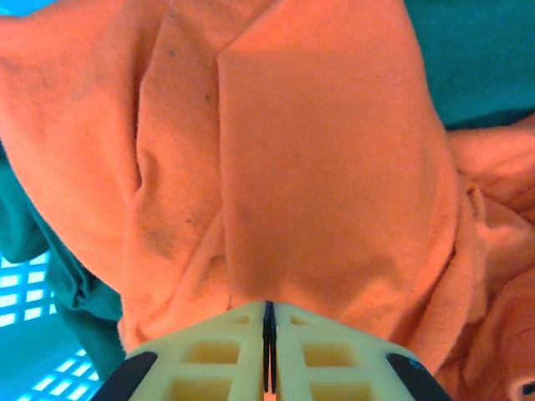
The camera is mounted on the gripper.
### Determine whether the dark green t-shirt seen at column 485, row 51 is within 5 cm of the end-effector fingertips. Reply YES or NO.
NO

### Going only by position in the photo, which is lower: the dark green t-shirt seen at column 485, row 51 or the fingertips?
the fingertips

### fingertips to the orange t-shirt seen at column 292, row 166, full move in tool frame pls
0.8 cm to the right; 3.2 cm up; 3.8 cm forward

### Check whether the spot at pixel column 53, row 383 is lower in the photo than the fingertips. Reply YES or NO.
YES

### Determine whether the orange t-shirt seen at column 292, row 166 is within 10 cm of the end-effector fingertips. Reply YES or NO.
YES

